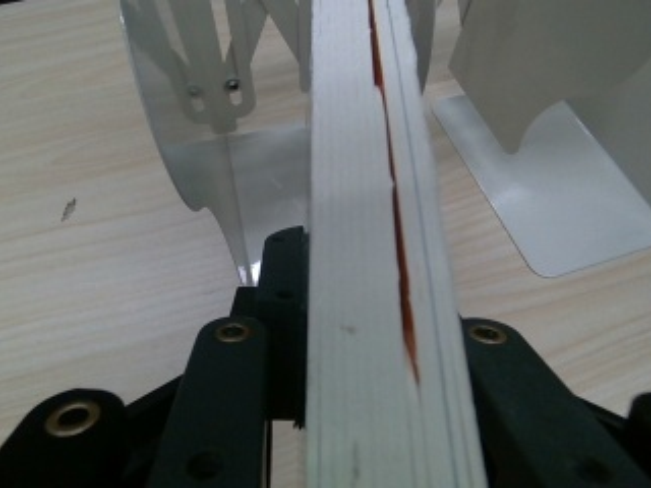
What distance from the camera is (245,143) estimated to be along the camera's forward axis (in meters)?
0.28

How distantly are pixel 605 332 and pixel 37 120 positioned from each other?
1.175 feet

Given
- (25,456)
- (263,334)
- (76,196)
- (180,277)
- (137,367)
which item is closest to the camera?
(25,456)

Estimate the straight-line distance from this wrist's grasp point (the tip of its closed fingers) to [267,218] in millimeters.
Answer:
142

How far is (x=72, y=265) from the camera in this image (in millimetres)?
233

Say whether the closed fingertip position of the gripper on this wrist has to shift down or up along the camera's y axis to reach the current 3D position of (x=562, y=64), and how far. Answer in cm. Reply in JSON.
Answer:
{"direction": "up", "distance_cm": 8.7}

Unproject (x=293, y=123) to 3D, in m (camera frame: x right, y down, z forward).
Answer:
(-0.021, -0.078, 0.286)

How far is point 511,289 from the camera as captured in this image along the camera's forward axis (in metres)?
0.23

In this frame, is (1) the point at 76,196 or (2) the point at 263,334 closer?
(2) the point at 263,334

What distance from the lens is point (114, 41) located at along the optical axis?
0.32 meters

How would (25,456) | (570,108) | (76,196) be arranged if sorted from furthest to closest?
(570,108) → (76,196) → (25,456)

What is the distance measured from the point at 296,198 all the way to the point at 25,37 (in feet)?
0.84

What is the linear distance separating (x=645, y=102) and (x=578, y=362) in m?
0.15

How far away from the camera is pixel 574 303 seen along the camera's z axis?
0.23 meters

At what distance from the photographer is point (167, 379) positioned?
0.21 meters

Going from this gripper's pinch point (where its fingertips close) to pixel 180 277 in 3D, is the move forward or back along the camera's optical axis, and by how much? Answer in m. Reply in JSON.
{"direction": "forward", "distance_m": 0.118}

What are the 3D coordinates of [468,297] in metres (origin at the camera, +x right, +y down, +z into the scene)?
(0.073, 0.028, 0.232)

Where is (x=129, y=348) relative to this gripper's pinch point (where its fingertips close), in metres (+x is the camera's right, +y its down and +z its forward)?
(-0.100, 0.044, 0.099)

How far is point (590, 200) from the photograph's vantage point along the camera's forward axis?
262 millimetres

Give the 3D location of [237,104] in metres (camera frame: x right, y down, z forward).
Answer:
(-0.054, -0.084, 0.262)

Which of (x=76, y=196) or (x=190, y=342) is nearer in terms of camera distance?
(x=190, y=342)

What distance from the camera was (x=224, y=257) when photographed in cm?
23.8

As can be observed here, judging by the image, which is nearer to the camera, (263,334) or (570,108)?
(263,334)

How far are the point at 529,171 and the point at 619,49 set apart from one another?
10.4 centimetres

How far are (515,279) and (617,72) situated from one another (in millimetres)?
106

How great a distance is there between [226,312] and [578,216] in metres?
0.20

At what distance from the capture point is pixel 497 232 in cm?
25.1
